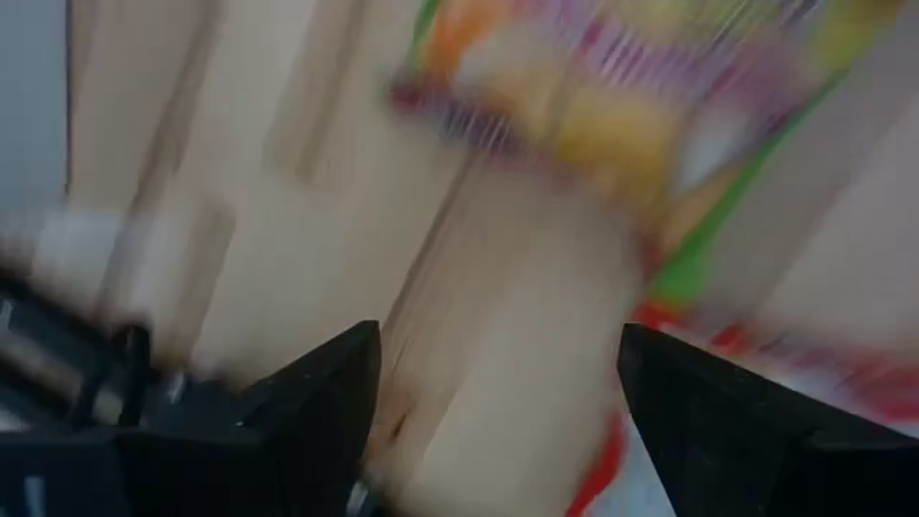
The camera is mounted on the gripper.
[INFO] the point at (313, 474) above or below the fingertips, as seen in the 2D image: below
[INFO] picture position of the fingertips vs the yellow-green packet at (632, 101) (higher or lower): lower
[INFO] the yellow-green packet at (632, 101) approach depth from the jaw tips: 10.0 cm
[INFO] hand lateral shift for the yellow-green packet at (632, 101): 5.7 cm right
